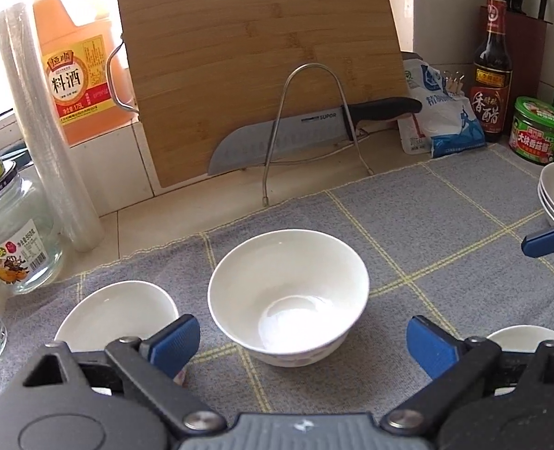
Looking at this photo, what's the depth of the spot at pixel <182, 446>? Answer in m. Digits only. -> 0.047
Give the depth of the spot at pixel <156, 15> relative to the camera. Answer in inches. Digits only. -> 11.8
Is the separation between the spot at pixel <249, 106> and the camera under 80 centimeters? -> Yes
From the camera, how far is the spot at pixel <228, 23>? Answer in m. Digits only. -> 0.331
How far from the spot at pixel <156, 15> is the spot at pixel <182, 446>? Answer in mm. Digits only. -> 378
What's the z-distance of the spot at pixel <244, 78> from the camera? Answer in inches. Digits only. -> 13.9
